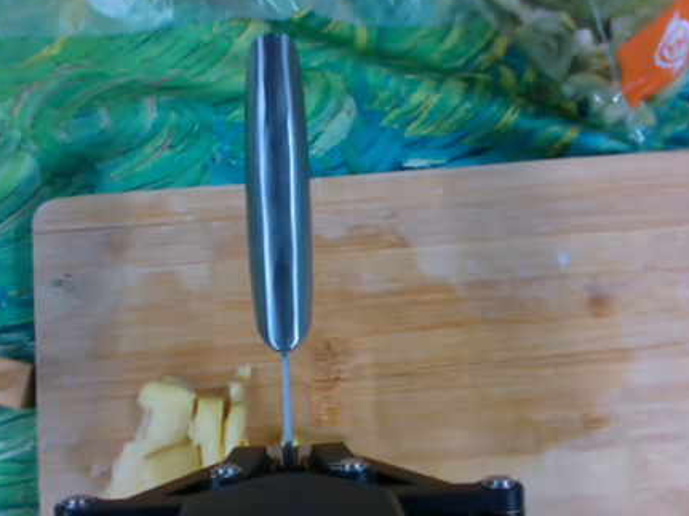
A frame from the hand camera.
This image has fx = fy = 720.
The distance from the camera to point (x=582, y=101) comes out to 0.357 m.
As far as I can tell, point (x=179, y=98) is 0.359 m from the camera.
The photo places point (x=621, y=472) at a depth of 0.326 m.
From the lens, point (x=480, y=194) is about 0.346 m away.
